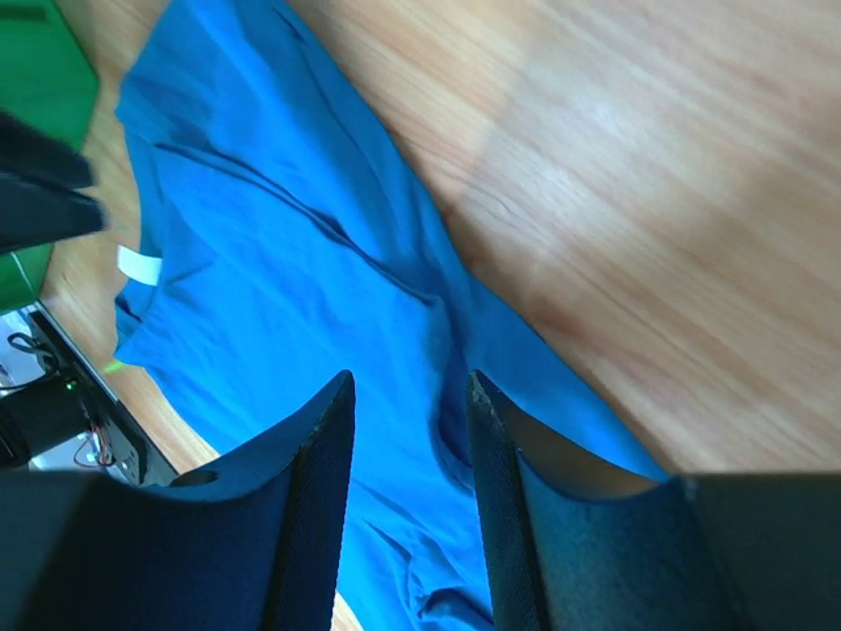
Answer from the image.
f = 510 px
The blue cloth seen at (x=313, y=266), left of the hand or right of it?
Left, as far as I can tell.
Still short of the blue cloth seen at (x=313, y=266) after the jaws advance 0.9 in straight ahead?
Yes
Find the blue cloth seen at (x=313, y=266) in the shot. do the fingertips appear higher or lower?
The fingertips are lower in the shot.
